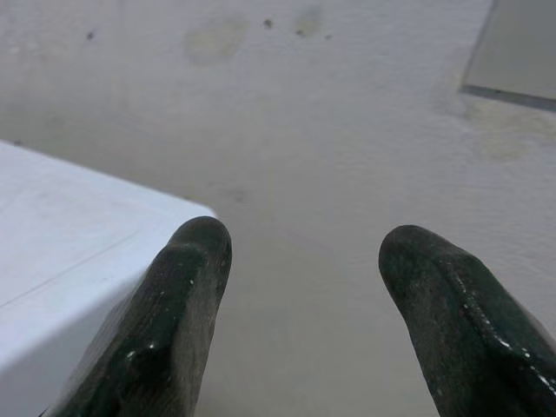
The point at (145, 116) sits 44.4 cm from the camera.
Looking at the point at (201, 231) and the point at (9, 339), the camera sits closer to the point at (201, 231).
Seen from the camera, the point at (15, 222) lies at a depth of 24.1 cm.
